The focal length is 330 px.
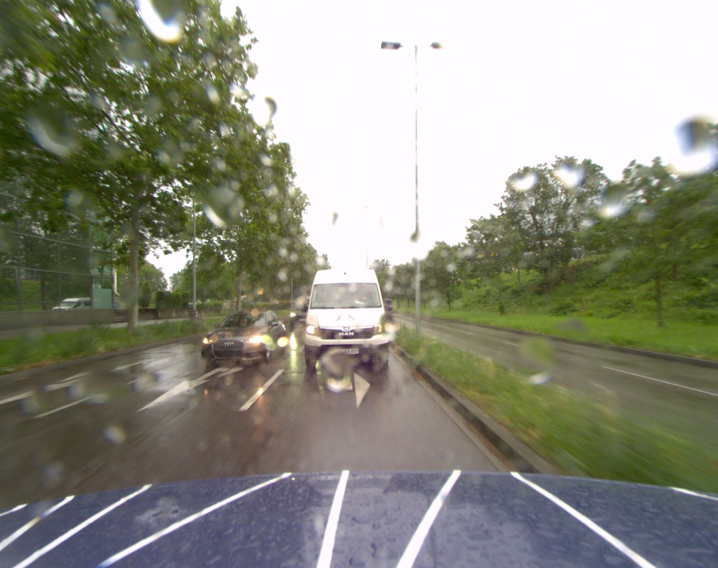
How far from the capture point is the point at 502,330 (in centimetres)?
2033

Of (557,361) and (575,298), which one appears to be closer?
(557,361)

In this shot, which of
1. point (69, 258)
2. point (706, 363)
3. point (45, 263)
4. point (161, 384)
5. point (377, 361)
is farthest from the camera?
point (69, 258)

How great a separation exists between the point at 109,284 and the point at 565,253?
129 ft

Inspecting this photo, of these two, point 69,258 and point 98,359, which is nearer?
point 98,359

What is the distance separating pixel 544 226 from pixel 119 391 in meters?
34.1

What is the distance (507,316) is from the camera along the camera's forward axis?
2755 centimetres

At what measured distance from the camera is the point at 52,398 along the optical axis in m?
5.96

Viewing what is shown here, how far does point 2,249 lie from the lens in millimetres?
25954

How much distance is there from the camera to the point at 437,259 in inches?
1808

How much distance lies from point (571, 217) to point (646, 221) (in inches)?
638

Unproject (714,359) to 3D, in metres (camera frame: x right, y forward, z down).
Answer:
(9.66, 9.24, 2.08)

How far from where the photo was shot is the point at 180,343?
14.4m

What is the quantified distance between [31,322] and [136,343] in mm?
12480

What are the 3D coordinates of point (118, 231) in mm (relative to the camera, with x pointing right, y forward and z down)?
(-12255, 16522, -2622)

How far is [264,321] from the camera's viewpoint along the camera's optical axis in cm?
970

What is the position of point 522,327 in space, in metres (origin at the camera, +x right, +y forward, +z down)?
(9.30, 19.05, 2.53)

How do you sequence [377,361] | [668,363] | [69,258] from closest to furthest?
1. [377,361]
2. [668,363]
3. [69,258]

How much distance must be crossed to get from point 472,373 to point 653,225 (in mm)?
14859

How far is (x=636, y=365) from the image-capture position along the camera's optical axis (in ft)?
31.5

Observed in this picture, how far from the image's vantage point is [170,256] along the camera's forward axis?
17.2 metres

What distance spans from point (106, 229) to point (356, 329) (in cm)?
1279

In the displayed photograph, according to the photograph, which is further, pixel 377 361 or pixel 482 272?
pixel 482 272
